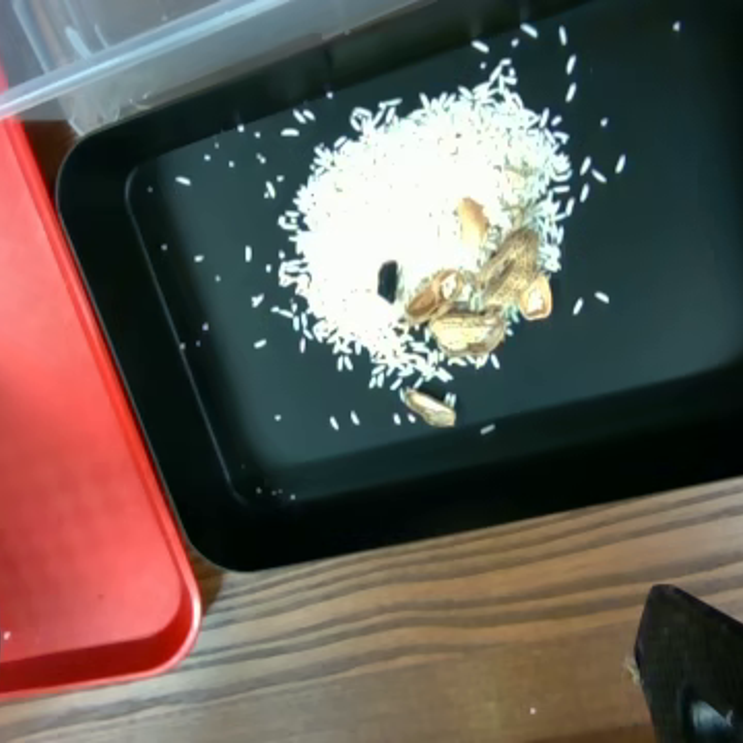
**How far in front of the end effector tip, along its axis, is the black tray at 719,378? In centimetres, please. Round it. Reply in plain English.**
Approximately 17 cm.

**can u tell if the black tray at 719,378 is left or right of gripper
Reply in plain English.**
Right, no doubt.

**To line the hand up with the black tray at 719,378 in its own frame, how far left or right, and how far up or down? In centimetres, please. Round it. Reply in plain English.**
You'd move 16 cm right and 4 cm down.

